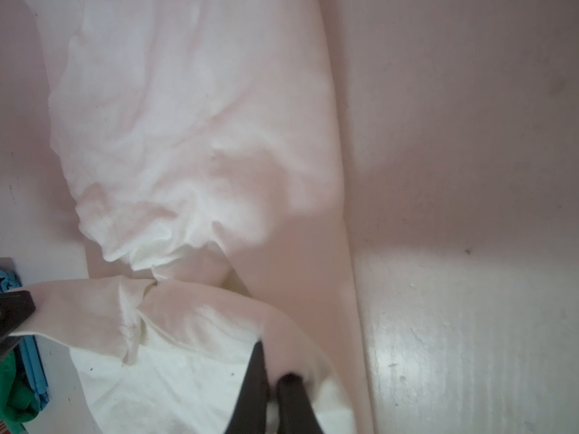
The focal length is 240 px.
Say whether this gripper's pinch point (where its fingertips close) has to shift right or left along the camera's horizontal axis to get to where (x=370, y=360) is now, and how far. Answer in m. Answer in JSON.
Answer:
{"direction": "right", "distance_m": 0.051}

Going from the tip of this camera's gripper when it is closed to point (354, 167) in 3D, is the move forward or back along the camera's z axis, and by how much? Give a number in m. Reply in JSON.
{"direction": "forward", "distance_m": 0.022}

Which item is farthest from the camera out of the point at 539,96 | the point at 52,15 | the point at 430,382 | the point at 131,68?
the point at 52,15

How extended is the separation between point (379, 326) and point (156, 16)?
198mm

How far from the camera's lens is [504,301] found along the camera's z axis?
107mm

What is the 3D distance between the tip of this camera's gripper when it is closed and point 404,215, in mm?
81

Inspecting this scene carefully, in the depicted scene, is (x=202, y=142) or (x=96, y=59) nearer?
(x=202, y=142)

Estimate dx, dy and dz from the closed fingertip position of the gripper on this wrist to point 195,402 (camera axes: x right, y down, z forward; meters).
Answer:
(-0.059, 0.076, 0.077)

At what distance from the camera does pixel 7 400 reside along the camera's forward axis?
29.4 centimetres

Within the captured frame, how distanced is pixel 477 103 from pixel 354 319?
10.2 cm

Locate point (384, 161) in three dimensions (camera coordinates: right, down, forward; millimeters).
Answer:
(42, -23, 113)

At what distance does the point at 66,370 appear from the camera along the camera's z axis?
11.54 inches

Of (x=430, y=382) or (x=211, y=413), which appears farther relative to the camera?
(x=211, y=413)

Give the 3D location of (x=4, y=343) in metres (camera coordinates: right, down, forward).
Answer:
(-0.201, 0.084, 0.154)

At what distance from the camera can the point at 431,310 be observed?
0.386 feet

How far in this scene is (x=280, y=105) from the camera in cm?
10.9

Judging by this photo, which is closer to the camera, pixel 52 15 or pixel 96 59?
pixel 96 59

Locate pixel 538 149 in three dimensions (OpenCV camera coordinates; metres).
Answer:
(0.088, -0.023, 0.095)

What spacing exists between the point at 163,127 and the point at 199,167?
0.121ft

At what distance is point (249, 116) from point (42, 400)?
50.3 cm

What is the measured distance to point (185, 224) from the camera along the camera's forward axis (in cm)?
14.4

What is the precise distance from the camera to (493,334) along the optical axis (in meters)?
0.110

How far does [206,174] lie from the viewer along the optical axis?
0.420 ft

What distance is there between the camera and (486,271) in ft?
0.352

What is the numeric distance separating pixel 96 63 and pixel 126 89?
0.041 metres

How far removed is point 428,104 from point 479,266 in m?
0.066

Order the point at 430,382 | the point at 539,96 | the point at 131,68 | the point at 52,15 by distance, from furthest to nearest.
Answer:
the point at 52,15
the point at 131,68
the point at 430,382
the point at 539,96
